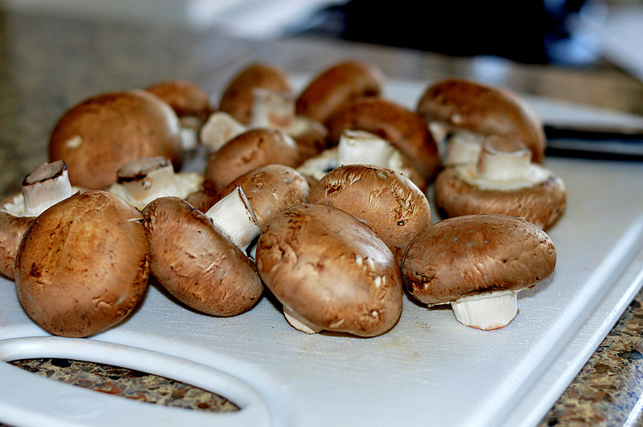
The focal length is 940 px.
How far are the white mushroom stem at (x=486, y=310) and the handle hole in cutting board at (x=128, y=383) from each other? Roughly 119 millimeters.
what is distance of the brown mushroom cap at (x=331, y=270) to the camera I'd say 289 millimeters.
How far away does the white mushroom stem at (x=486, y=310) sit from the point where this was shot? 312 millimeters from the camera.
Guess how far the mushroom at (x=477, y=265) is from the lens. About 298 millimeters from the camera.
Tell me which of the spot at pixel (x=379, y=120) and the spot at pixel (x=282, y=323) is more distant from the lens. The spot at pixel (x=379, y=120), it's more distant.
